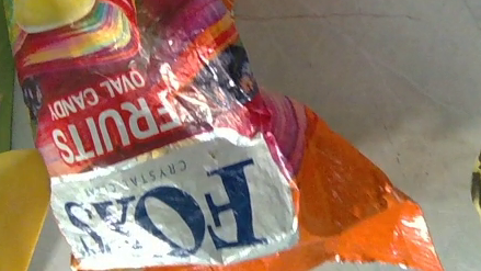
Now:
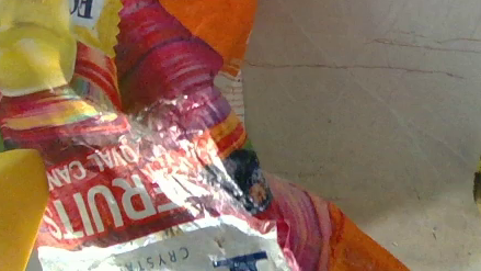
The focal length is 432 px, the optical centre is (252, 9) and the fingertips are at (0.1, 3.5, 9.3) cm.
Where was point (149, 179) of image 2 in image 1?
[154, 101]
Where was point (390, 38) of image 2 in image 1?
out of view
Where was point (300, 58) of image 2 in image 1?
[286, 10]
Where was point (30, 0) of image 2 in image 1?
out of view
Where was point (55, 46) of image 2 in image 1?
out of view
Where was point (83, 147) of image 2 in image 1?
[97, 76]
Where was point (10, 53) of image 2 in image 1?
out of view
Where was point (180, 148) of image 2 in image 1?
[184, 52]
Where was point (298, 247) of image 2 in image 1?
[278, 131]
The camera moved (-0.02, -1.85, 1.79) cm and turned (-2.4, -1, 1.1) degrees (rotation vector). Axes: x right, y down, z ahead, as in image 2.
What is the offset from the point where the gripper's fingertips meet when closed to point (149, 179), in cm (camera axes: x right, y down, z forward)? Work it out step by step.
In image 1: (154, 101)
Lens distortion: small
Corrected for the turn = (154, 101) rotated by (2.4, 1, -1.1) degrees = (164, 84)
Shift in y = 84 - 179 = -95 px
Pixels from centre = 84 - 9 = 75 px
Depth = (focal length × move down - pixels from centre × move ahead) / shift = (432 × (-1.85) - 75 × 1.79) / (-95) = (-799.2 - 134.25) / (-95) = -933.45 / (-95) = 9.8 cm
Right of the camera = (x - centre x) × depth / focal length = (149 - 252) × 9.8 / 432 = -2.3 cm
Down from the camera = (y - centre y) × depth / focal length = (179 - 9) × 9.8 / 432 = 3.9 cm
Offset = (right, down, depth) - fingertips = (-2.3, 3.9, 9.8) - (0.1, 3.5, 9.3) = (-2.4, 0.4, 0.5) cm
Between the fingers? maybe
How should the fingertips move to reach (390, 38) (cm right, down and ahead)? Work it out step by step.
In image 1: out of view, so can't triangulate
Estimated depth ≈ 10.3 cm
Right of the camera = (x - centre x) × depth / focal length = (390 - 252) × 10.3 / 432 = 3.3 cm
Down from the camera = (y - centre y) × depth / focal length = (38 - 9) × 10.3 / 432 = 0.7 cm
Offset = (right, down, depth) - fingertips = (3.3, 0.7, 10.3) - (0.1, 3.5, 9.3) = (3.2, -2.8, 1.0) cm
Between the fingers? no
